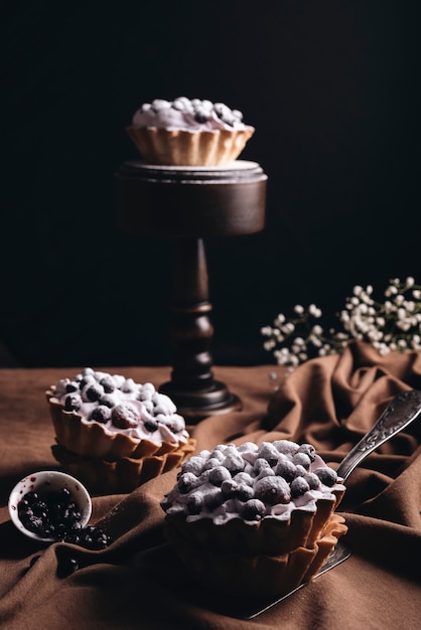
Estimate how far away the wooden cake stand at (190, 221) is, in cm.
103.4
